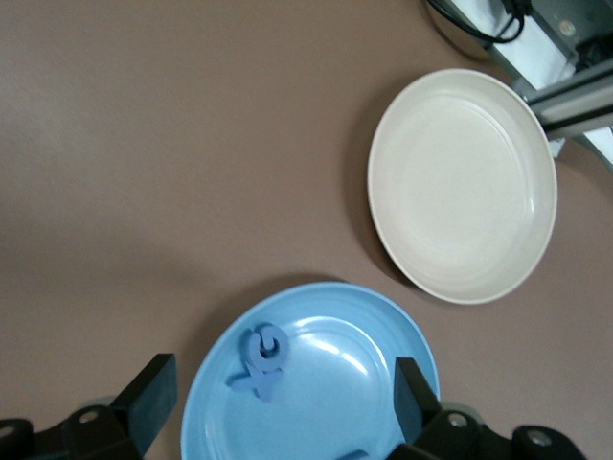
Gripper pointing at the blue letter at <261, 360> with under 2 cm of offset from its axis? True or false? False.
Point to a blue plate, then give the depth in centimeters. <316, 413>, 29 cm
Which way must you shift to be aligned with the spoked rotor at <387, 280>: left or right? Not in this picture.
